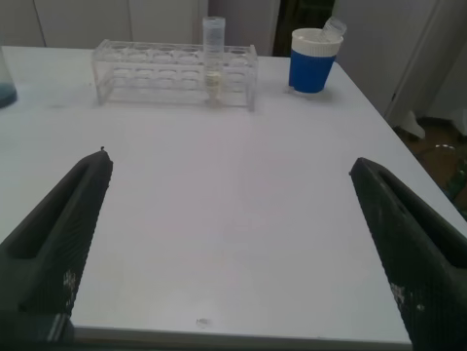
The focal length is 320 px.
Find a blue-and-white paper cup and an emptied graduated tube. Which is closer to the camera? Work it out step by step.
Blue-and-white paper cup: pixel (314, 53), depth ≈ 47.2 cm
Emptied graduated tube: pixel (212, 22), depth ≈ 42.4 cm
Comparison: 42.4 < 47.2
Closer to the camera: emptied graduated tube
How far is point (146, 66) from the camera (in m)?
0.46
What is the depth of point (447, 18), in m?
1.34
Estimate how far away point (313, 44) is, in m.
0.46
